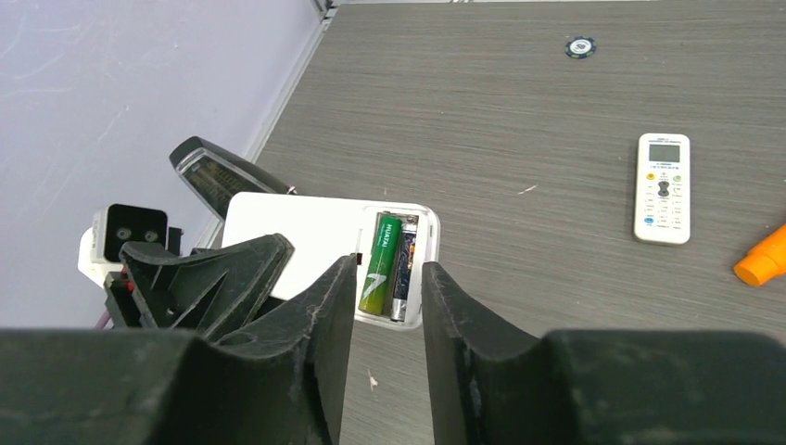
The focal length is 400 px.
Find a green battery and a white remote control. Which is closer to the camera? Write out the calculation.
Green battery: pixel (388, 229), depth ≈ 17.5 cm
White remote control: pixel (662, 218), depth ≈ 41.2 cm
Comparison: 17.5 < 41.2
Answer: green battery
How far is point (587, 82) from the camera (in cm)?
53.4
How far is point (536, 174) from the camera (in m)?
0.500
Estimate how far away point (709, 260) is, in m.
0.404
